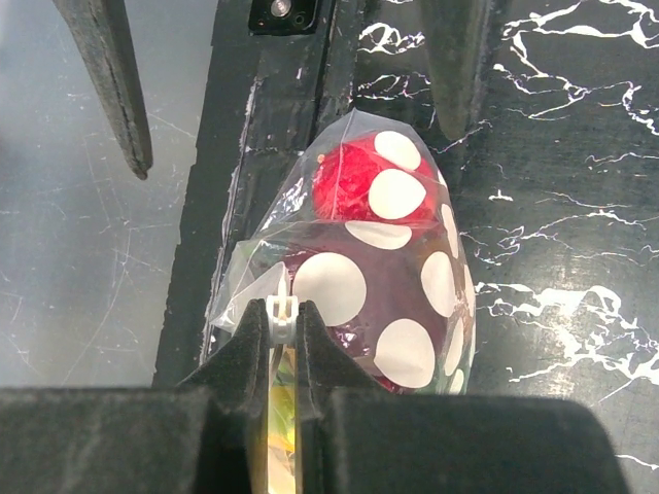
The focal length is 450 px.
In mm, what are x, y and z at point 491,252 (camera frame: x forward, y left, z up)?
(345, -120, -4)

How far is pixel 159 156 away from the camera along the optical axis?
45.4 cm

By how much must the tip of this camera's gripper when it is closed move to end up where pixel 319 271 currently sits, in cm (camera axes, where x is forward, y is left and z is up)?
(2.7, -1.1, 1.1)

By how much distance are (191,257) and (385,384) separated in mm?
302

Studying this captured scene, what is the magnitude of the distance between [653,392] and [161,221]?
1.391 feet

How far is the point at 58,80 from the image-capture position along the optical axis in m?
0.517

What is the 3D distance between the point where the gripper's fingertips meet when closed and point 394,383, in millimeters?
58

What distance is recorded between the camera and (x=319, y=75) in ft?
1.340

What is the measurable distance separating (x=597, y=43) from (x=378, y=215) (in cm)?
24.1

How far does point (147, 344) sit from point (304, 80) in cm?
29.9

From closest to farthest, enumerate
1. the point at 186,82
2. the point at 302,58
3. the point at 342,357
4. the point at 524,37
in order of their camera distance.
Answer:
1. the point at 342,357
2. the point at 524,37
3. the point at 302,58
4. the point at 186,82

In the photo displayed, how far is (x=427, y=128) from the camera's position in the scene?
37.0 cm

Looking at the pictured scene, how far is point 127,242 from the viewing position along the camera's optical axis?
0.456m

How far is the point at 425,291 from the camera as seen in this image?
192 mm

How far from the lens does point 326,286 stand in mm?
174

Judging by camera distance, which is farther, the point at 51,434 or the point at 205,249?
the point at 205,249

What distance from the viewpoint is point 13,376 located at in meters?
0.492

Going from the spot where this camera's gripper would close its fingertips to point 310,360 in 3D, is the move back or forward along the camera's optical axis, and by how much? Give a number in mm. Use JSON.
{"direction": "back", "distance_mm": 56}

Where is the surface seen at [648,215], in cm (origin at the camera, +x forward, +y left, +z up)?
(31.7, -21.3, 2.1)

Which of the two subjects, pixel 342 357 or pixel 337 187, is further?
pixel 337 187

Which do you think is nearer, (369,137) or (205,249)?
(369,137)

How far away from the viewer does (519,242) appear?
1.115ft

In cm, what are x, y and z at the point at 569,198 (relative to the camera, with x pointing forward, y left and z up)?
(33.3, -17.0, 3.5)

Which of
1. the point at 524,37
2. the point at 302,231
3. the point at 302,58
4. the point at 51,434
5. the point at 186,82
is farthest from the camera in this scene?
the point at 186,82

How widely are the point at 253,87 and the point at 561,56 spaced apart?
25.7 centimetres

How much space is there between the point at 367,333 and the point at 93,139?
1.483 feet

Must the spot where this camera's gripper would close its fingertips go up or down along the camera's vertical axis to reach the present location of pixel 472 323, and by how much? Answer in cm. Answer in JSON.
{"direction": "down", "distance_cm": 2.0}
